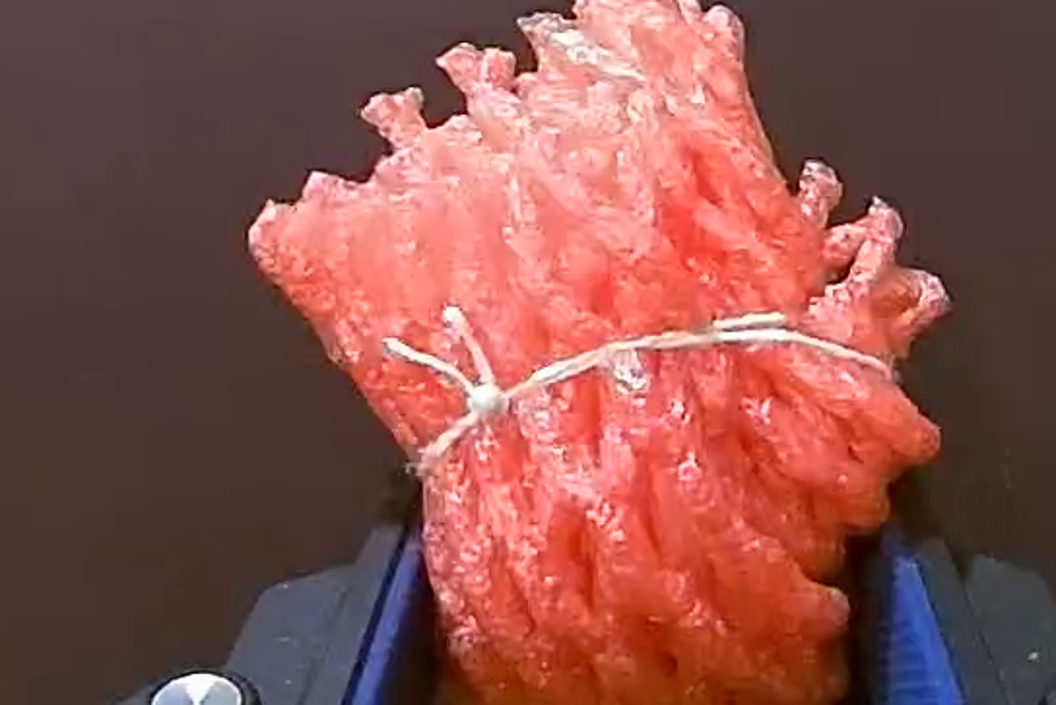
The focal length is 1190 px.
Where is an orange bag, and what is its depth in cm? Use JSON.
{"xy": [647, 484], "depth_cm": 9.1}
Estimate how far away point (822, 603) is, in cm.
9.4
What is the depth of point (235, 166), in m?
0.202
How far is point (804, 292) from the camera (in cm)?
10.1
